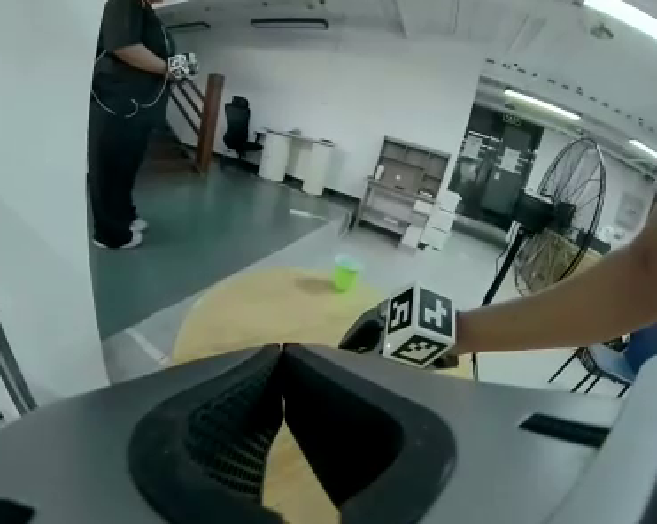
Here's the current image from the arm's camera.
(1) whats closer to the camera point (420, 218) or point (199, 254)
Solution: point (199, 254)
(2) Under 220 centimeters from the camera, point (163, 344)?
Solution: yes
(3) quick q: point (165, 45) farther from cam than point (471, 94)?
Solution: no
